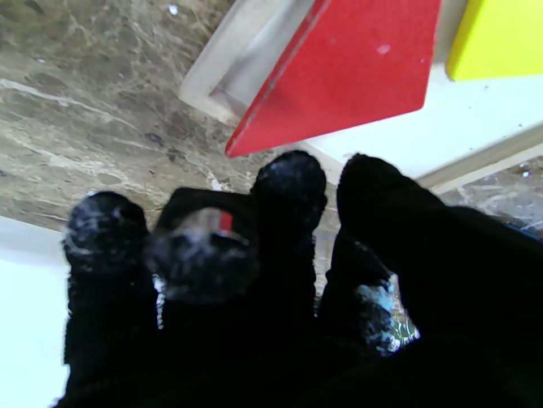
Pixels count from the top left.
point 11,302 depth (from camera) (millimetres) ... 253
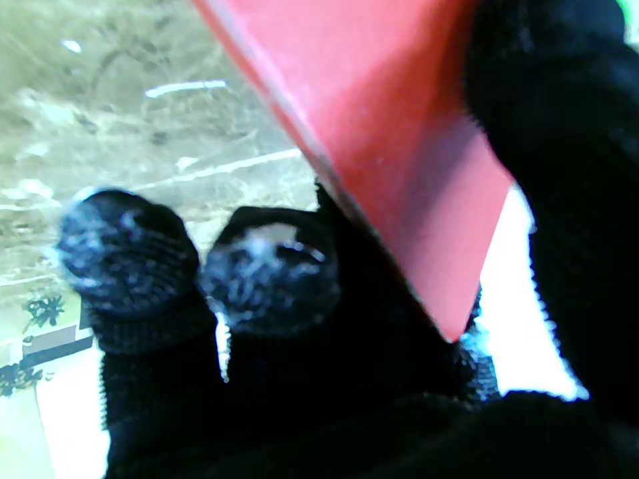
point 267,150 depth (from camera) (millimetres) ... 181
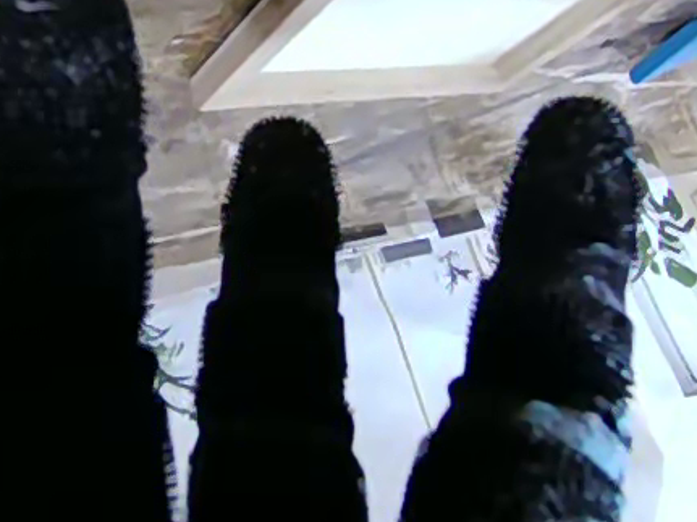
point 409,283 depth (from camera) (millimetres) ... 694
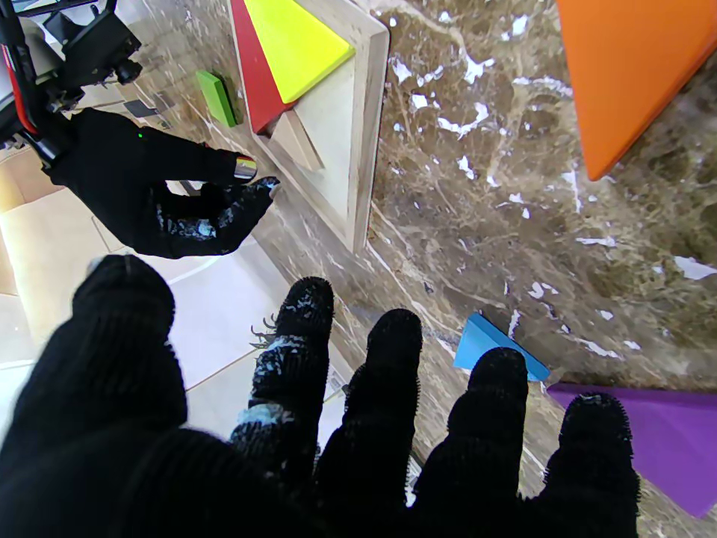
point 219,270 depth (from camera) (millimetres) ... 621
